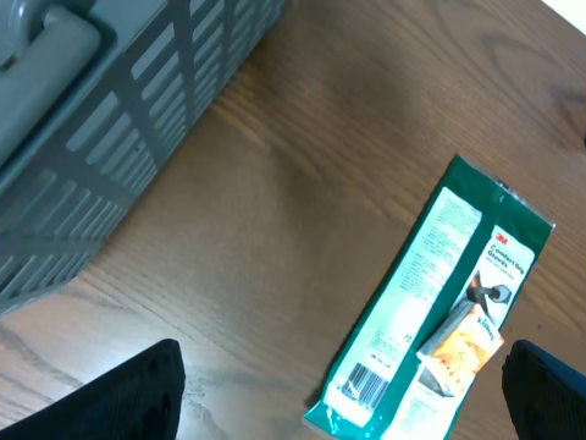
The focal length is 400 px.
<question>If the image is read out row by row starting from the top, is the package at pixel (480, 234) reached after the barcode?</question>
<answer>No</answer>
<question>Suppose the package gets bumped leftward in the photo. Does that move it toward the centre?</question>
<answer>Yes</answer>
<question>If the barcode is nudged a bit to the right in the camera view, does the horizontal gap between it and the package shrink?</question>
<answer>Yes</answer>
<question>If you crop this photo from the top edge downward, is the barcode the last of the two to be cut away, compared with the package?</question>
<answer>Yes</answer>
